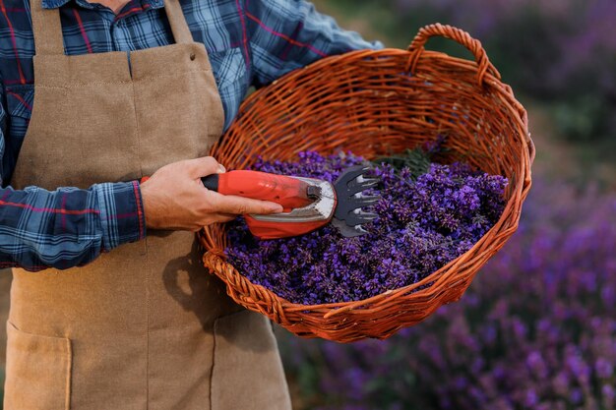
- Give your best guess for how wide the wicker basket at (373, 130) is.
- About 0.49 m across.
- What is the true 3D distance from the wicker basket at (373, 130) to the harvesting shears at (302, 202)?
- Just about 0.31 m.
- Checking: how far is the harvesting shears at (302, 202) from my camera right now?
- I'd say 1.30 m.
